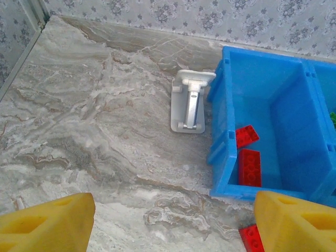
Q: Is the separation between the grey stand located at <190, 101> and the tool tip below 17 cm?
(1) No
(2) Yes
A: 1
